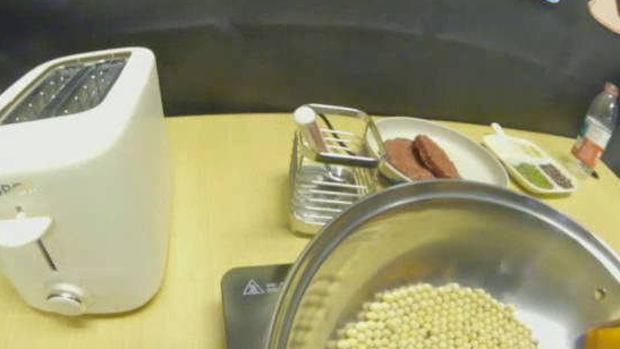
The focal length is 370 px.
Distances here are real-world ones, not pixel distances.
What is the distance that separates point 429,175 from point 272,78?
0.433ft

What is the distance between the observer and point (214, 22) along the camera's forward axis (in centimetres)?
21.9

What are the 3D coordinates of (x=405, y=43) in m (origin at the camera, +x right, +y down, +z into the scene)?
(0.081, -0.117, 0.265)

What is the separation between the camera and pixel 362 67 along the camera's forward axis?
27.0cm

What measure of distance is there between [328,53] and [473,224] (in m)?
0.173

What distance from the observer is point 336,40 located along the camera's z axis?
25.0 cm

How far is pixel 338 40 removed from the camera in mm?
251

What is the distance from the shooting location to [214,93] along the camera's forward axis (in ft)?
0.829

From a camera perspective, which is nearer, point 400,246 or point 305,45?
point 400,246

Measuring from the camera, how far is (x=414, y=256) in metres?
0.145

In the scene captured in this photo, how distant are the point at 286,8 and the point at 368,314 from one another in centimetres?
21.5

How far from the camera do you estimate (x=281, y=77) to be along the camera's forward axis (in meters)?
0.259

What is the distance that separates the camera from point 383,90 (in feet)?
0.944

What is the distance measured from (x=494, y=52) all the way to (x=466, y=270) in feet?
0.800

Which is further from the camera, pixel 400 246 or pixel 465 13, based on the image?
pixel 465 13

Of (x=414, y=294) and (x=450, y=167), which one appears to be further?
(x=450, y=167)

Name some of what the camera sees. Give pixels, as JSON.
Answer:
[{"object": "induction cooktop", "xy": [246, 296]}, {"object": "bean-laden steel pot", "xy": [464, 347]}]

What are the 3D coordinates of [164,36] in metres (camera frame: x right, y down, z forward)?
(-0.090, -0.109, 0.215)
